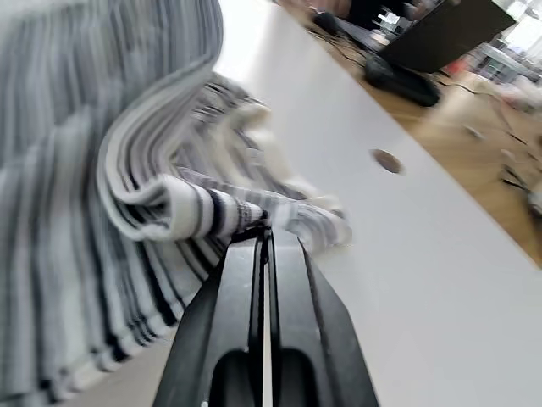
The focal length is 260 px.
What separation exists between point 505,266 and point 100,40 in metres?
0.442

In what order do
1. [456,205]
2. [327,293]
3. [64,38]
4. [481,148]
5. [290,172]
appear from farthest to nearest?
[481,148] > [456,205] > [290,172] > [64,38] > [327,293]

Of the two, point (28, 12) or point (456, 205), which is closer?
point (28, 12)

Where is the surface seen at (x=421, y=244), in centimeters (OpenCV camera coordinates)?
(16.2, 2.7, 27.4)

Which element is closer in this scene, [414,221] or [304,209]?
[304,209]

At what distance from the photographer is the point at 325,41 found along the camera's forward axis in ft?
2.097

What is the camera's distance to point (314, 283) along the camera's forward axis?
67 mm

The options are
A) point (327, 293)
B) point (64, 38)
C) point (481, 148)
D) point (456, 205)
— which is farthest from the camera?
point (481, 148)

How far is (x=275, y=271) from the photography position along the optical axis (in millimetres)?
69

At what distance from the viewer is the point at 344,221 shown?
0.728 ft

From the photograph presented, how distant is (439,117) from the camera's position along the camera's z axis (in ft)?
2.004

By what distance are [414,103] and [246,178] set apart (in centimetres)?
58.2

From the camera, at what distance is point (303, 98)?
0.391 meters

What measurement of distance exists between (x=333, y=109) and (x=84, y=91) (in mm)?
346

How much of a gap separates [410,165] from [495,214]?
0.534 feet

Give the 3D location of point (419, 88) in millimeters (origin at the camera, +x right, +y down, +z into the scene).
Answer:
(341, -296, 583)

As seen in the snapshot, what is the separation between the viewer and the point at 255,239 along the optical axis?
0.266ft

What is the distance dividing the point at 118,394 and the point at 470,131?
81.7 cm

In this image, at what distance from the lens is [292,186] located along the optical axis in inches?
9.06

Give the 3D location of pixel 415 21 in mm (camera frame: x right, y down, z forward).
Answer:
(358, -483, 625)

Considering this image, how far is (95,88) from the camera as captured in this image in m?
0.141

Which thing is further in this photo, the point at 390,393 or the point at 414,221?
the point at 414,221

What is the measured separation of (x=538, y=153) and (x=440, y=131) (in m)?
0.511
